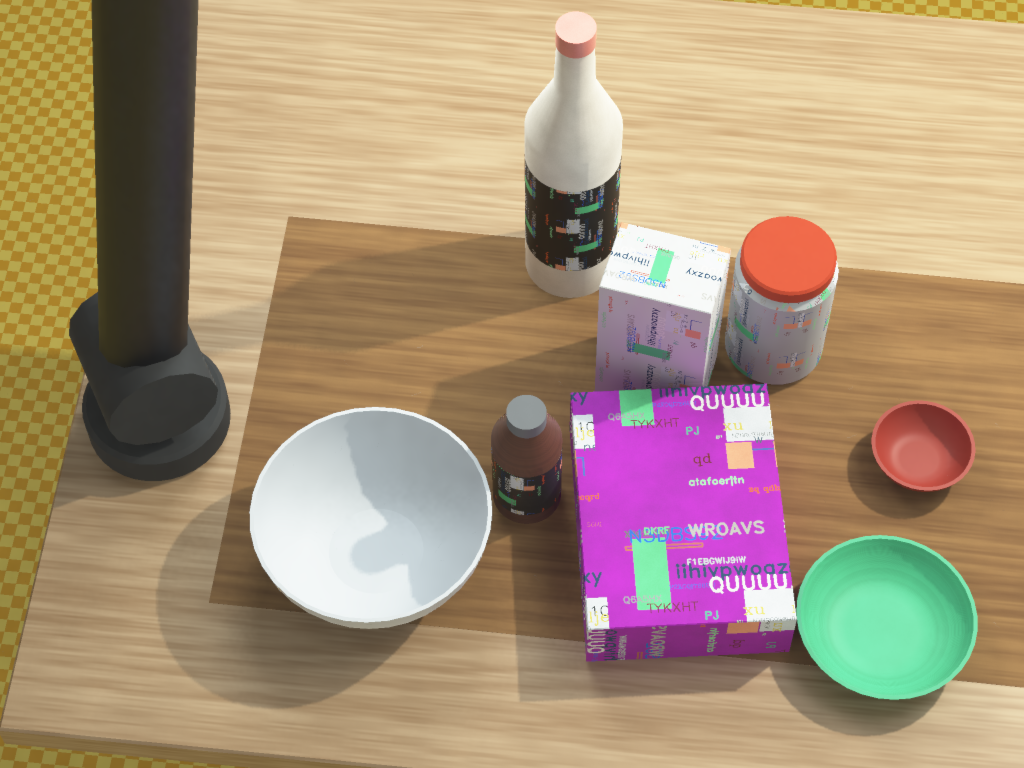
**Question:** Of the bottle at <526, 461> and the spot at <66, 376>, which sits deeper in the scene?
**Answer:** The spot at <66, 376>.

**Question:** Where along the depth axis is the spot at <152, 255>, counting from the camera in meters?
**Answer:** About 1.57 metres.

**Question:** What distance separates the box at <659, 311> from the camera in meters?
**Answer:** About 1.69 metres.

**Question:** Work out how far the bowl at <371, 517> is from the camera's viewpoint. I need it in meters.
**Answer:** About 1.76 metres.

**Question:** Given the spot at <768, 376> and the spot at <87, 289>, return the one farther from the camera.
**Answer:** The spot at <87, 289>.

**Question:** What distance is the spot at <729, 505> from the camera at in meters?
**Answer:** About 1.70 metres.

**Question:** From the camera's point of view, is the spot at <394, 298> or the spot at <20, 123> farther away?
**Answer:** The spot at <20, 123>.

